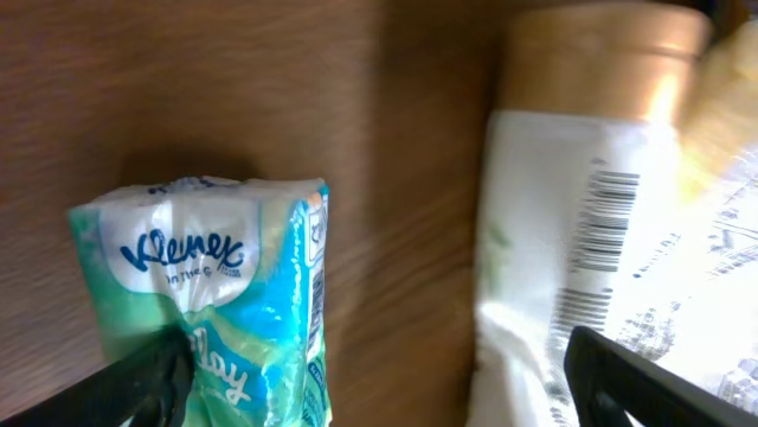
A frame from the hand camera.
is the copper-coloured cap left of the jaws
Reply YES or NO.
Answer:
NO.
